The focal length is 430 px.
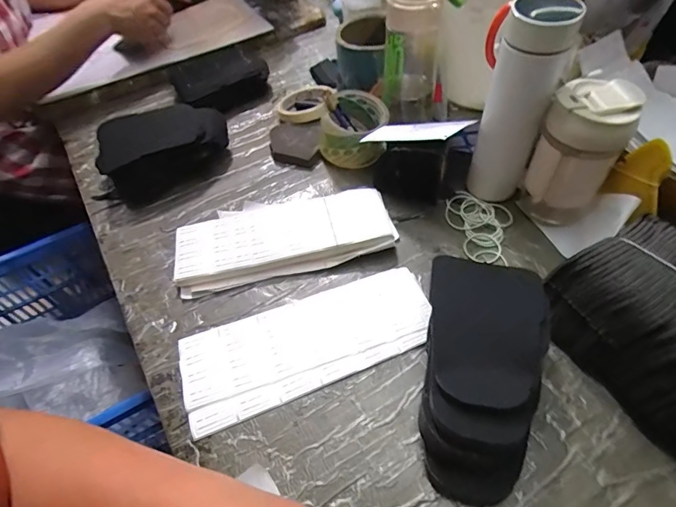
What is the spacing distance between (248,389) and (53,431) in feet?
0.525

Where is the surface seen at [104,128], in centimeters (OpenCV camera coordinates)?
(-32.3, -17.2, 58.9)

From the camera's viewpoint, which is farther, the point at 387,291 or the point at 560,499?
the point at 387,291

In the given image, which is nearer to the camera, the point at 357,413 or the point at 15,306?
the point at 357,413

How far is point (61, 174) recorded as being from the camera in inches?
31.10

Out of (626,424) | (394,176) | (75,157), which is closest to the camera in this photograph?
(626,424)

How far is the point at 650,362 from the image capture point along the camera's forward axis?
34.1cm

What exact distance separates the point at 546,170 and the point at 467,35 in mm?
246

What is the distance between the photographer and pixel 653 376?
342mm

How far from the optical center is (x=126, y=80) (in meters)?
0.731

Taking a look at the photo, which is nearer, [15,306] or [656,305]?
[656,305]

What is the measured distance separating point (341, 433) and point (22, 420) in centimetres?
25.3

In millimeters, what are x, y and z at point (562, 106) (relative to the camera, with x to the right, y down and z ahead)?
(219, -143, 415)

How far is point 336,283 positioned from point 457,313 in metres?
0.163

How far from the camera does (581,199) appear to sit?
0.484 m

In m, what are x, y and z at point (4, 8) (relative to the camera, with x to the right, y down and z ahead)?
(-0.514, -0.379, 0.658)

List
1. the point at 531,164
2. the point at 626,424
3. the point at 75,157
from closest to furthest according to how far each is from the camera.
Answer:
1. the point at 626,424
2. the point at 531,164
3. the point at 75,157

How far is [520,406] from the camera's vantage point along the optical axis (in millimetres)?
323

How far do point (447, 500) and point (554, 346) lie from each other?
186 mm

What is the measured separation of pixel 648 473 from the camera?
0.357 metres

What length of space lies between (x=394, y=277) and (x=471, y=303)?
12.7 centimetres

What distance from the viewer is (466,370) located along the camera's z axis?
342 mm

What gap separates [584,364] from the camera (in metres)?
0.404
